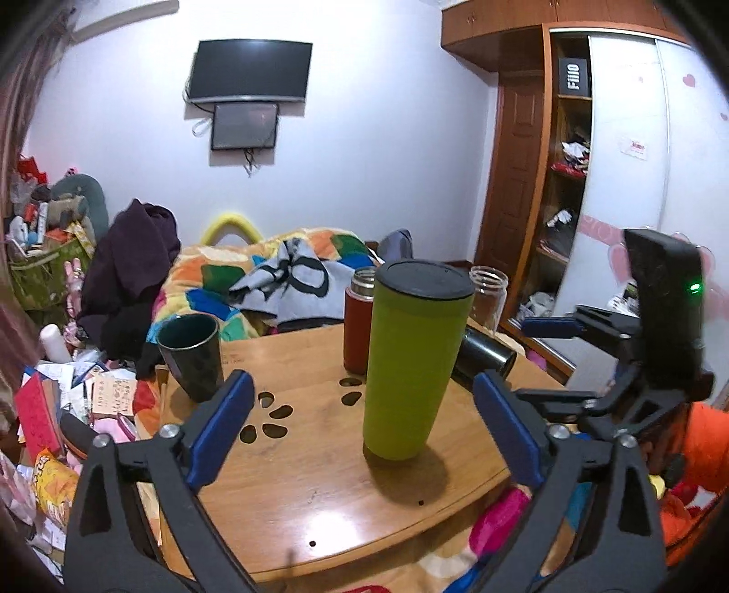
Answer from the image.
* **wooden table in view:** yes
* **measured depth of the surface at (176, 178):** 53.0 in
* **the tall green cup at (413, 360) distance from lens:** 6.7 in
